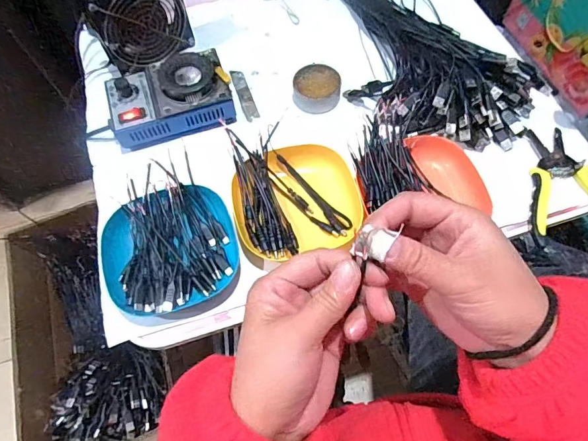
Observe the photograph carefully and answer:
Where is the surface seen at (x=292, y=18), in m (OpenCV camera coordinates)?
(-0.002, -0.307, 0.621)

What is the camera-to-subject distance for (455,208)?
24.9cm

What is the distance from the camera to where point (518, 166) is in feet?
1.608

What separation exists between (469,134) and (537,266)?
1.432 feet

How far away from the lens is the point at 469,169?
462 mm

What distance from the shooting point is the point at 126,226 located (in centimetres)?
45.3

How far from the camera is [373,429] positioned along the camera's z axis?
1.035ft

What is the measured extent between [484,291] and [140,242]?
0.354 m

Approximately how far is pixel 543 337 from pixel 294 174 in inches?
12.52

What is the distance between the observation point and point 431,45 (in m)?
0.513

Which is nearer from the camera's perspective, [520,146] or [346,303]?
[346,303]

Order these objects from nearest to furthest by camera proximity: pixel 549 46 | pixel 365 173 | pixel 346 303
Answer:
pixel 346 303 → pixel 365 173 → pixel 549 46

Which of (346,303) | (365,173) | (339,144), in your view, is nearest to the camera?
(346,303)

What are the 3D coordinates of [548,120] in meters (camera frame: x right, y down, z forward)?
(0.327, -0.128, 0.517)

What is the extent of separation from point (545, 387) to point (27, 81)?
88.6cm

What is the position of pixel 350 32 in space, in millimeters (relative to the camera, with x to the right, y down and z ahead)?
(84, -278, 603)

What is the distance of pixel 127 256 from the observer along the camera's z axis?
17.42 inches

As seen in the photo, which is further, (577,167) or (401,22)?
(401,22)

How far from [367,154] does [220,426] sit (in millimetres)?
329

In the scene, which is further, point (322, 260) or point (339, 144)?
point (339, 144)

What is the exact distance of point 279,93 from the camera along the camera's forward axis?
557 mm

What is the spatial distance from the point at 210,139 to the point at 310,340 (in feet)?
1.001

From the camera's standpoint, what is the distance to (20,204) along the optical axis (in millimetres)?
1056
